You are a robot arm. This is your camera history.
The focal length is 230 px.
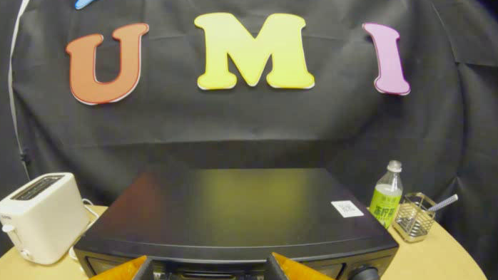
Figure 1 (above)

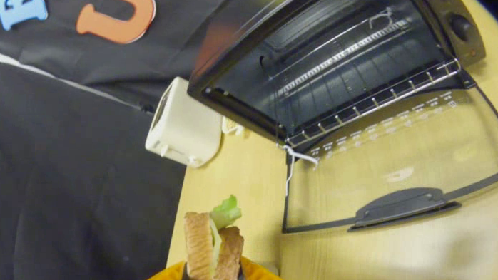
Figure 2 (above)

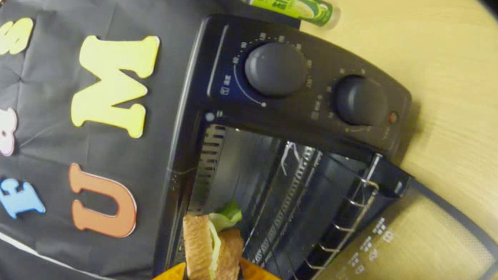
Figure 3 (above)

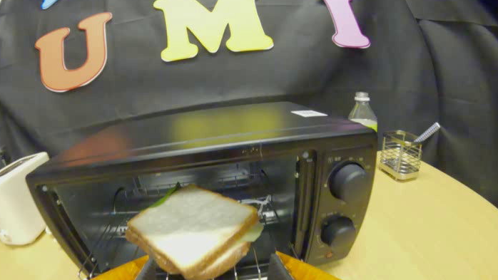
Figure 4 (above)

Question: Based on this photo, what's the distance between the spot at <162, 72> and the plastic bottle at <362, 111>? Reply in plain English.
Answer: About 54 cm, straight-line.

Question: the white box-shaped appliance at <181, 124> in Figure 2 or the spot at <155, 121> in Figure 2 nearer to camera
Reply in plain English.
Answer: Going with the white box-shaped appliance at <181, 124> in Figure 2.

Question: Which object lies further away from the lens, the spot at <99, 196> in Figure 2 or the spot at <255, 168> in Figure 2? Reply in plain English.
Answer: The spot at <99, 196> in Figure 2, by depth.

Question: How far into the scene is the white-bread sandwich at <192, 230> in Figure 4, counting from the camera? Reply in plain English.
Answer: The depth is 18 cm.

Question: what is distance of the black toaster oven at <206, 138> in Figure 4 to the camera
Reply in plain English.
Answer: Maybe 18 cm.

